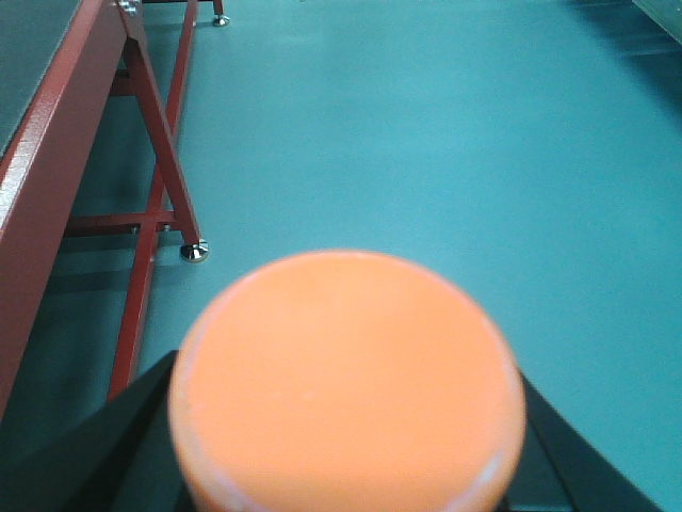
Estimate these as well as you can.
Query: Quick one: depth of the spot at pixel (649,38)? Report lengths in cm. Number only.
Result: 217.0
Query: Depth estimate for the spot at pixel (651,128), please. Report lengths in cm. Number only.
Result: 179.8
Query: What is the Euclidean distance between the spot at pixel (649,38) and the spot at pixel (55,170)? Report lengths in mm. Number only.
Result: 2369
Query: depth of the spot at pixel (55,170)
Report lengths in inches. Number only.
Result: 23.9
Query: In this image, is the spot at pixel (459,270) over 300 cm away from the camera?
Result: No
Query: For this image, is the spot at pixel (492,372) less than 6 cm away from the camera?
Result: No
